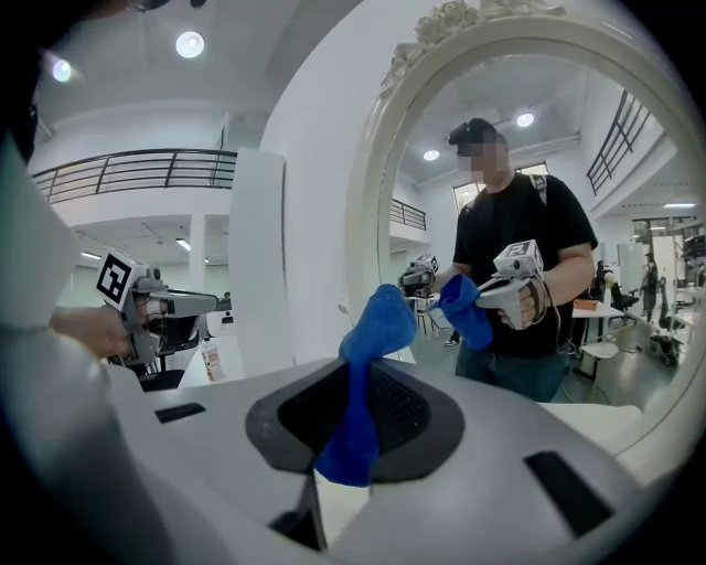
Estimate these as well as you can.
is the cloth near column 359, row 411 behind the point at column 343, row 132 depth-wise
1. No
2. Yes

1

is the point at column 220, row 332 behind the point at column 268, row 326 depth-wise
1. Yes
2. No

1

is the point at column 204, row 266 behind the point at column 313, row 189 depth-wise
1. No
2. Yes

2

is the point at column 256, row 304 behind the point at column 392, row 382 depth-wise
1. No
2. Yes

2

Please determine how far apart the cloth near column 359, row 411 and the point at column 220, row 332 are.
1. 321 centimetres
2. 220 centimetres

2

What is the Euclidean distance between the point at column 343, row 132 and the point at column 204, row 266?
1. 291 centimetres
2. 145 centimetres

1

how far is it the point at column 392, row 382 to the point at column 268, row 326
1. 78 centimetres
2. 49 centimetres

1

